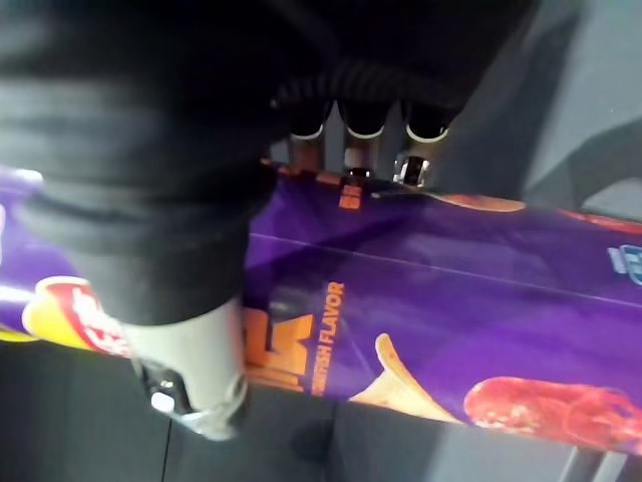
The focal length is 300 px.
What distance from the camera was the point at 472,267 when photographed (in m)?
0.08

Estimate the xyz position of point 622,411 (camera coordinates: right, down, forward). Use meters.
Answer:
(0.084, 0.043, 0.081)

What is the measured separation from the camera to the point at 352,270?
8.4cm

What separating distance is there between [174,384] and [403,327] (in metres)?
0.06

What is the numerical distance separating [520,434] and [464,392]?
0.02 m

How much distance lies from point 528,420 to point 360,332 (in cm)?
5.4

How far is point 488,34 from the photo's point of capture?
0.06 m

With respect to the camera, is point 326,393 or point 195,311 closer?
point 195,311

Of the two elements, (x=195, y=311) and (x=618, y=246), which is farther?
(x=618, y=246)

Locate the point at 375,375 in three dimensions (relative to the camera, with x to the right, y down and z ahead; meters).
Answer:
(0.018, 0.035, 0.088)

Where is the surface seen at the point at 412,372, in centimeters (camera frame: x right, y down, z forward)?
(2.8, 3.4, 8.6)

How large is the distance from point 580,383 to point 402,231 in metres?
0.06

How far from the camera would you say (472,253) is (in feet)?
0.28

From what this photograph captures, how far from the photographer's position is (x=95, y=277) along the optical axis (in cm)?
5.5

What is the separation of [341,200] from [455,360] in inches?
2.19

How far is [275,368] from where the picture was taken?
9.1cm

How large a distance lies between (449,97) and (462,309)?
0.180 ft

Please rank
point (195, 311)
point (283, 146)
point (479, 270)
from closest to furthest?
point (195, 311), point (479, 270), point (283, 146)

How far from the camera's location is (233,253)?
0.06 m

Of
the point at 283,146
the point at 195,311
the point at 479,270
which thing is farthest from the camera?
the point at 283,146

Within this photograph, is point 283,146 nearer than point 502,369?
No

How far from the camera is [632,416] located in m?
0.08

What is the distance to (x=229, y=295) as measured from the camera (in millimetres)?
66
